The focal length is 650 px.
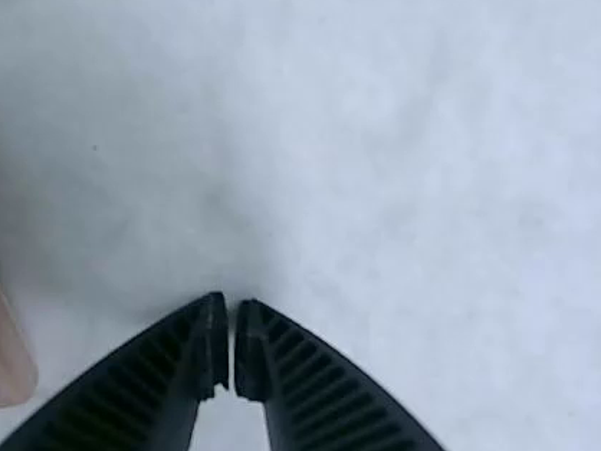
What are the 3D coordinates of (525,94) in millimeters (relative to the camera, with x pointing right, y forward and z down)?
(37, 109, -21)

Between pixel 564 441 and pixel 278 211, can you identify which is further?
pixel 564 441

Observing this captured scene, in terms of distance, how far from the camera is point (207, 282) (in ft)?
0.401

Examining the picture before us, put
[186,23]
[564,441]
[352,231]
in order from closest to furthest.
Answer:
1. [186,23]
2. [352,231]
3. [564,441]

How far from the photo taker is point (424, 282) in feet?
0.411

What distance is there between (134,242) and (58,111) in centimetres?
2.7

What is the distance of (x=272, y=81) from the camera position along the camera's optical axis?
10.4cm

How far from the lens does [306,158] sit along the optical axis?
4.39 inches

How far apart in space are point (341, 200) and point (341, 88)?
20 mm

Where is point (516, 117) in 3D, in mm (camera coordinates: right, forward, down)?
(36, 111, -18)

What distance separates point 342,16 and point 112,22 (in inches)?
1.38

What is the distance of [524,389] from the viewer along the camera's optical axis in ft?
0.457

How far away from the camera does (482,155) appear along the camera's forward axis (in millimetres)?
114

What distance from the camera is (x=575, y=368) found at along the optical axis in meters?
0.137

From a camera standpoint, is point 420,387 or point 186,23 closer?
point 186,23

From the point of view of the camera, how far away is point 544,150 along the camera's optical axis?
114mm

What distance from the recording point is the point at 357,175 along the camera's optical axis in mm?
114

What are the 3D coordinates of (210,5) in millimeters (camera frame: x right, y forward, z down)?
(-14, 98, -33)

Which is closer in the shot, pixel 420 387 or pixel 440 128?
pixel 440 128

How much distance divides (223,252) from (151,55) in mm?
38

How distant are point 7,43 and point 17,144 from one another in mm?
17

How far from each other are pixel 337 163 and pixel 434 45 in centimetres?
2.4

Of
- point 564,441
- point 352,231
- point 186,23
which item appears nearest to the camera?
point 186,23
